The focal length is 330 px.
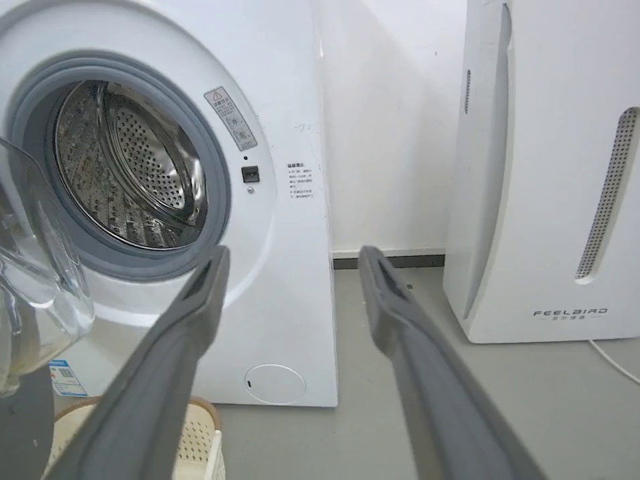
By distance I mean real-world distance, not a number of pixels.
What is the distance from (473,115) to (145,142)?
2.356 ft

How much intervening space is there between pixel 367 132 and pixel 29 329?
2.606 feet

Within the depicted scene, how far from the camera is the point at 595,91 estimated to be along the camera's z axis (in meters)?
0.487

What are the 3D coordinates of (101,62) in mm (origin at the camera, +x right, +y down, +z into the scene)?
(-263, -216, 366)

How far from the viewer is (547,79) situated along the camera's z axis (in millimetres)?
485

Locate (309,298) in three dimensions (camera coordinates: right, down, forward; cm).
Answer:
(-1.6, 8.7, 50.0)

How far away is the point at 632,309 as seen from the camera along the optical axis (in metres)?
0.687

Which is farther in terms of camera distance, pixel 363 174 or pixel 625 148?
pixel 363 174

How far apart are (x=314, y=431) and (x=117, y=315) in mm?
413

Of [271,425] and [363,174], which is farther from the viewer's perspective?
[363,174]

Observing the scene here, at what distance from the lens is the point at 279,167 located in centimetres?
40.3

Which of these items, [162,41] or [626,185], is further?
[626,185]

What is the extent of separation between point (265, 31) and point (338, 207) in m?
0.640

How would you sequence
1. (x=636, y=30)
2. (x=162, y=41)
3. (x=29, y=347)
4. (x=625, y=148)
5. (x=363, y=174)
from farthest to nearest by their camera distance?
1. (x=363, y=174)
2. (x=625, y=148)
3. (x=636, y=30)
4. (x=162, y=41)
5. (x=29, y=347)

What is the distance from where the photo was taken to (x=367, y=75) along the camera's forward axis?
0.795 metres

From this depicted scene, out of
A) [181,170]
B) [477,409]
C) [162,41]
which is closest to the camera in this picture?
[477,409]

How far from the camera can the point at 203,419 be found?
505 millimetres

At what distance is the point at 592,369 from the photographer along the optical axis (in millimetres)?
691

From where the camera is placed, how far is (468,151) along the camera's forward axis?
26.40 inches

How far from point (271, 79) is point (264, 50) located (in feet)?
0.096

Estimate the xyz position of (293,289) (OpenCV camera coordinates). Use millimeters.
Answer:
(-40, 73, 492)

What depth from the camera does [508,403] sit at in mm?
640

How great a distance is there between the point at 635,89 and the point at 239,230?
0.600 m
